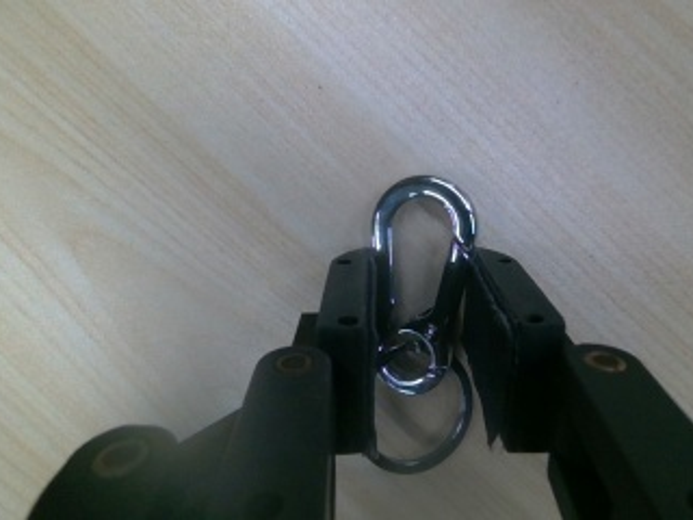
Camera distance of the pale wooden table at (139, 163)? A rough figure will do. 114 mm
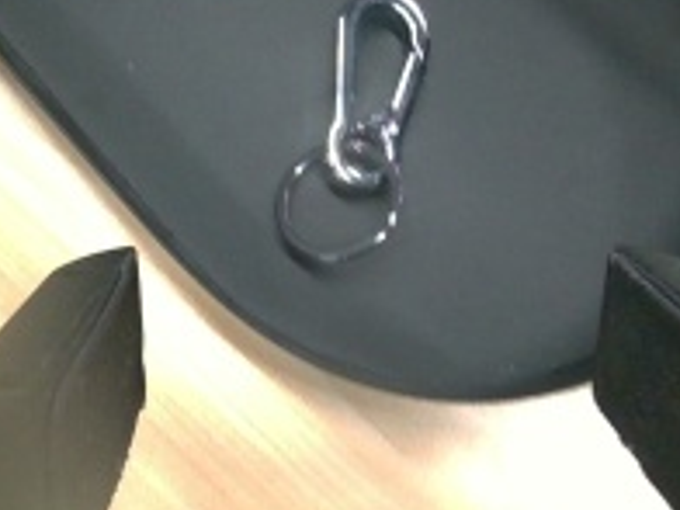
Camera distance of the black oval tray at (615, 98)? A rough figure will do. 188 mm
